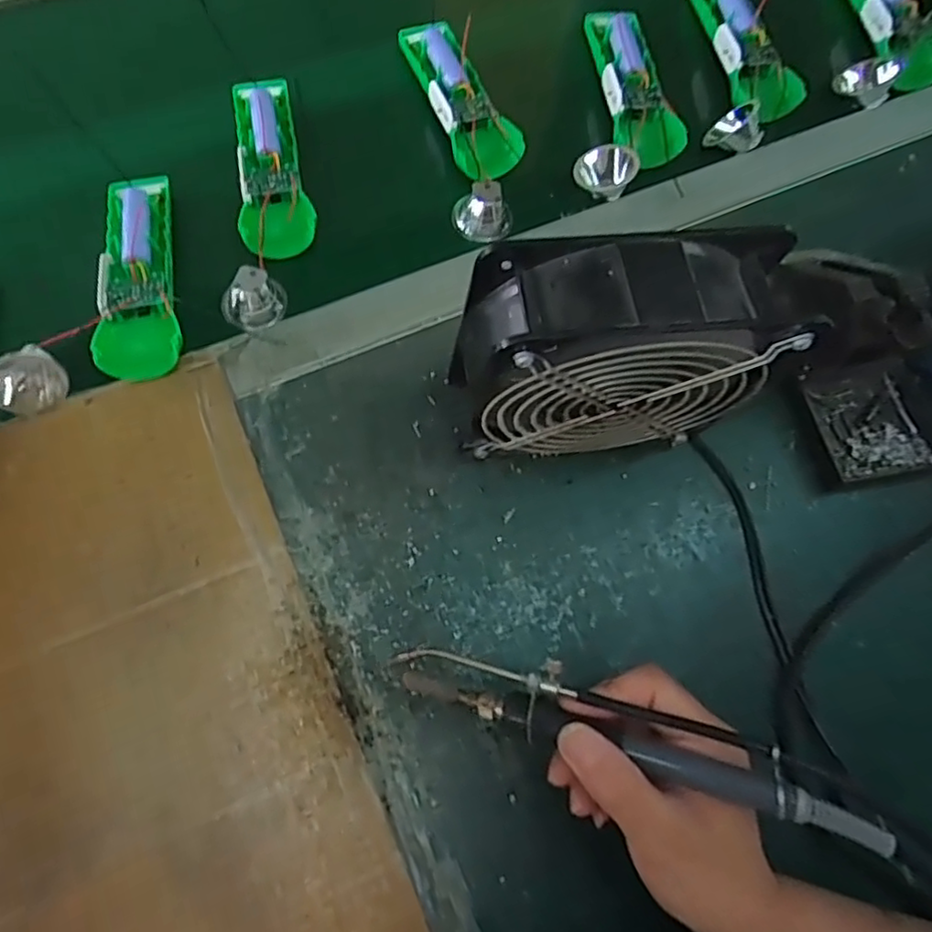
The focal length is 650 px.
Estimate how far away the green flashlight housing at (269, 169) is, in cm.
48.7
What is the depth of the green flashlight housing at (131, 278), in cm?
43.5
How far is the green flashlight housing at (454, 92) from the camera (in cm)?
50.4
